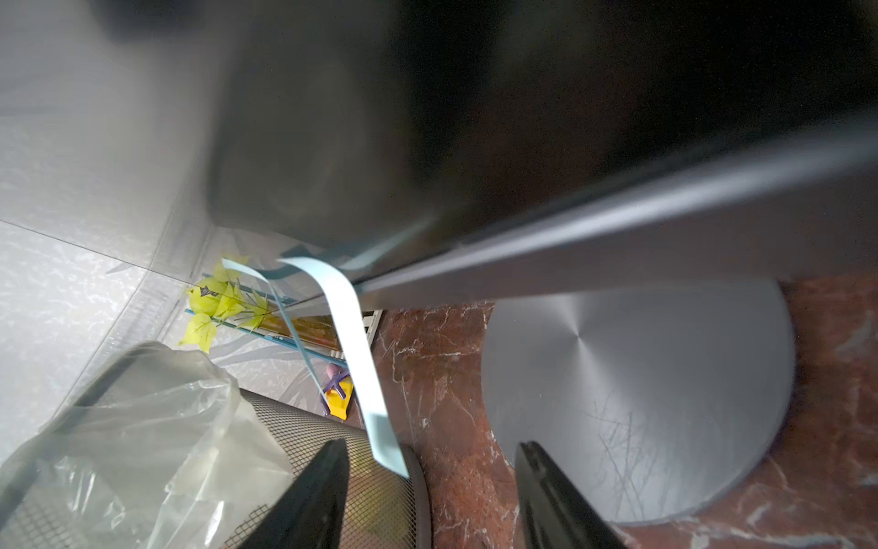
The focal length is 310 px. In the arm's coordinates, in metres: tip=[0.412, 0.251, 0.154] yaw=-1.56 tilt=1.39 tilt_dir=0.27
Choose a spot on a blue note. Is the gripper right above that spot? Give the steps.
Blue note: pixel (355, 361)
Going straight down, the gripper lands at: (657, 512)
Offset right in the image ≈ 0.002 m
Offset up in the image ≈ 0.018 m
Image right, in the arm's axes = (cos(yaw), sin(yaw)) = (cos(-1.56), sin(-1.56)) = (0.011, -1.000)
Image up, in the arm's axes = (-sin(yaw), cos(yaw)) = (1.000, 0.011)
Move = offset right × image right + offset up × image up = 0.002 × (0.011, -1.000) + 0.018 × (1.000, 0.011) = (0.018, -0.002) m
Target = tip + move = (0.412, 0.251) + (0.018, -0.002) = (0.430, 0.249) m
Distance to move = √(0.018² + (-0.002)²) = 0.018 m
Lined up (within 0.02 m)? 0.018 < 0.02, so yes
